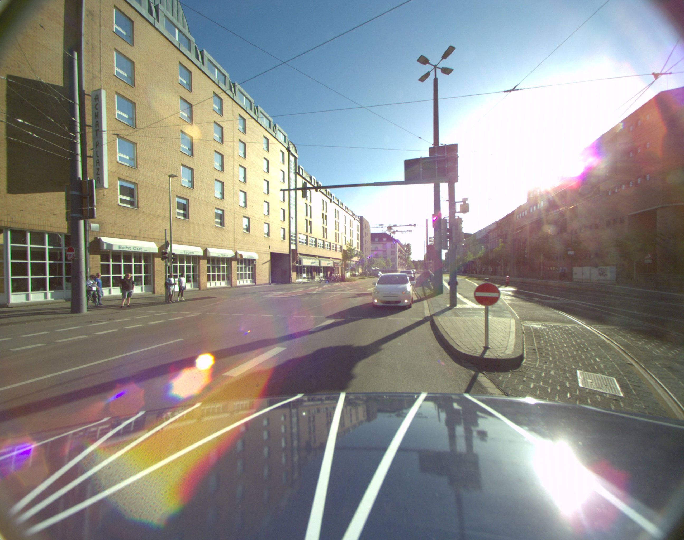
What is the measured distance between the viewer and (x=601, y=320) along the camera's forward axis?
7.44 m

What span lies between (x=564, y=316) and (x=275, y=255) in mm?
34252

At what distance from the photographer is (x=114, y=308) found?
12.6 meters

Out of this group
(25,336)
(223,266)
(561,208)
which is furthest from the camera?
(561,208)

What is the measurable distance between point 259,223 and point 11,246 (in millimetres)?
18964

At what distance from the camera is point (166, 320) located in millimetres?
9408

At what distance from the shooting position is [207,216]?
2198 centimetres

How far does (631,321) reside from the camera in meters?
7.24

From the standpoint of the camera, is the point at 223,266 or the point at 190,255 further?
the point at 223,266

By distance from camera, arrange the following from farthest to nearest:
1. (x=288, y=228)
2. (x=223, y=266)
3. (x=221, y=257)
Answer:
1. (x=288, y=228)
2. (x=223, y=266)
3. (x=221, y=257)

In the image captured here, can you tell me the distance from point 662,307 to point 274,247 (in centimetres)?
3181

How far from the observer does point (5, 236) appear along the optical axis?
12.7 m

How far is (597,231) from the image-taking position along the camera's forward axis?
36.9 meters

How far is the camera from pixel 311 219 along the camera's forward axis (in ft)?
141

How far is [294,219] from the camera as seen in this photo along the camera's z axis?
37731mm

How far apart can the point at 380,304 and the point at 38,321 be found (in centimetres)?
1349

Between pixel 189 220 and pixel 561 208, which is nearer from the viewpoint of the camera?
pixel 189 220

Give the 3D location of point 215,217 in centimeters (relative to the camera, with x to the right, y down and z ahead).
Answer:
(-1218, -525, 2294)

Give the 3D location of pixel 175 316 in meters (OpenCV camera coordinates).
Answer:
(-7.24, 1.90, 10.36)

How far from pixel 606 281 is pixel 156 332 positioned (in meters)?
28.3

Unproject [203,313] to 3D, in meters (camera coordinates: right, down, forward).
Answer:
(-6.47, 1.88, 11.13)

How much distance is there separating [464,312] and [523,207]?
71445mm
